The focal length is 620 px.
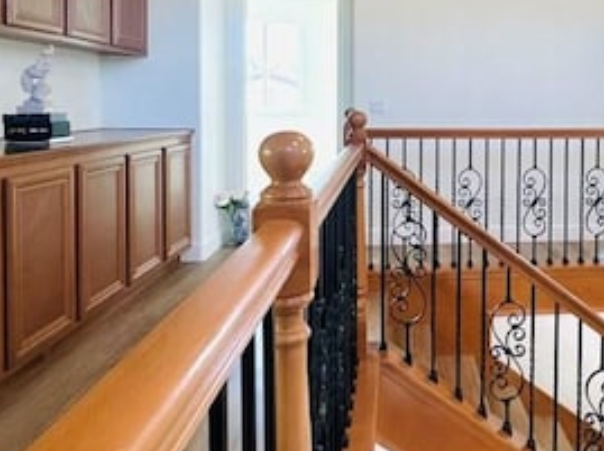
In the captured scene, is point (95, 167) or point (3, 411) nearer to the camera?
point (3, 411)

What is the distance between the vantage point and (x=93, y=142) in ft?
11.4

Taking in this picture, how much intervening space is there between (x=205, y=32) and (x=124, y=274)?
5.54 feet

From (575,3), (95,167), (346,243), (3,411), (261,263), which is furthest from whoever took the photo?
(575,3)

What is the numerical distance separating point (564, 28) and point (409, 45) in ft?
3.91

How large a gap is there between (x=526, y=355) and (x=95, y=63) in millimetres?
3317

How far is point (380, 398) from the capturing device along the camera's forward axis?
103 inches

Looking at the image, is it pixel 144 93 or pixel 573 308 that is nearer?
pixel 573 308

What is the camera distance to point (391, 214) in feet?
15.0

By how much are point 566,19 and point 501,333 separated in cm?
236

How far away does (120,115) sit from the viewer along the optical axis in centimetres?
447

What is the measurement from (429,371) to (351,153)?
3.98ft

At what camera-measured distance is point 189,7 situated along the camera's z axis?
167 inches

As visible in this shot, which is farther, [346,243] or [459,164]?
[459,164]

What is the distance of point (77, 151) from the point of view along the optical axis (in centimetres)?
321

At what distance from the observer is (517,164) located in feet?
14.0

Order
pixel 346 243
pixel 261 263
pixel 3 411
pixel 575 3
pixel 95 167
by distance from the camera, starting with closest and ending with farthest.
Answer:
1. pixel 261 263
2. pixel 346 243
3. pixel 3 411
4. pixel 95 167
5. pixel 575 3

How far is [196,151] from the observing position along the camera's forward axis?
448 cm

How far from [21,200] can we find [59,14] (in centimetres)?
106

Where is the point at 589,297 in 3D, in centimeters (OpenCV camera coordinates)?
(173, 45, 356)

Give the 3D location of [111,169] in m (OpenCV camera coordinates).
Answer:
(-0.92, -0.33, 3.52)

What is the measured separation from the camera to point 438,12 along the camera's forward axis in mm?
4299

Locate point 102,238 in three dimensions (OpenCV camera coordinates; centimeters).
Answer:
(-94, 2, 352)
